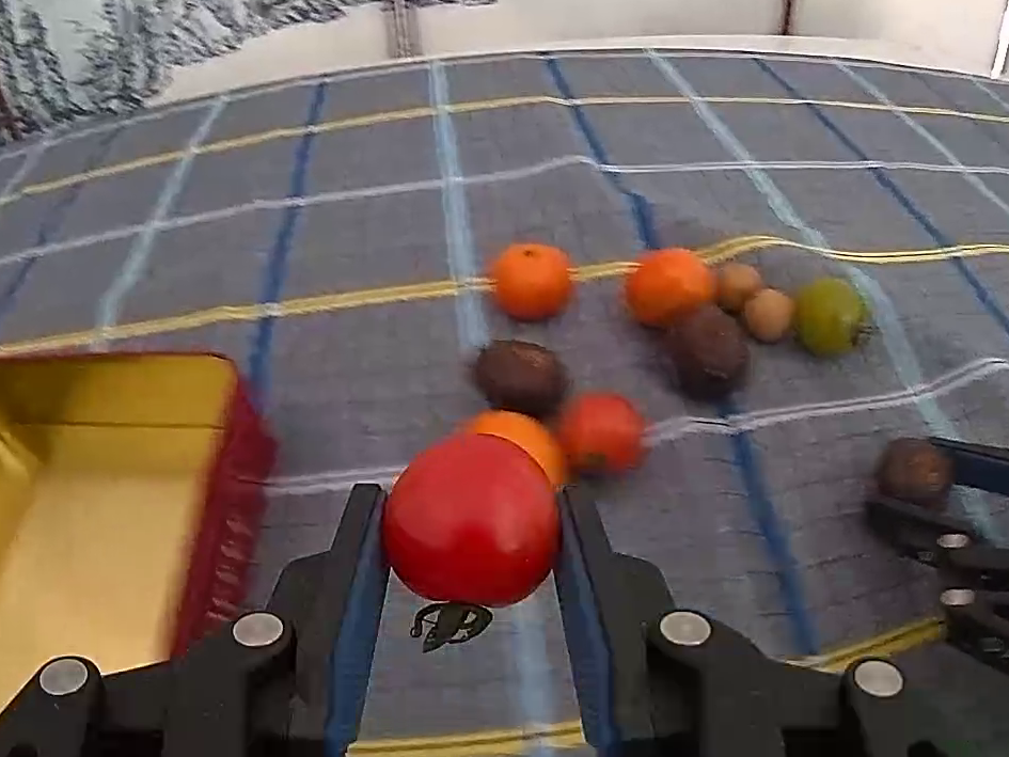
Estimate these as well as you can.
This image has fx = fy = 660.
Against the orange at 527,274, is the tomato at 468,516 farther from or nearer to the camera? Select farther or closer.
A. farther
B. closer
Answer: B
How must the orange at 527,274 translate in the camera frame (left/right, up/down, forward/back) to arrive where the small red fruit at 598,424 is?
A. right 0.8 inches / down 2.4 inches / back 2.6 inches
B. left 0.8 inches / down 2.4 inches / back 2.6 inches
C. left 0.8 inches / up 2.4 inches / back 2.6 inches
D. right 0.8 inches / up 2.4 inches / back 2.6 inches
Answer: A
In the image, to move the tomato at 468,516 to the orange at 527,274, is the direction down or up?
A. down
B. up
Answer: B
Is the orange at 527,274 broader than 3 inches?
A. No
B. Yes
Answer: A
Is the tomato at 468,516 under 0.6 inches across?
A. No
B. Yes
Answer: A
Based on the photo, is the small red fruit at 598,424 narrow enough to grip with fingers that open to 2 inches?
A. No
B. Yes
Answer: B
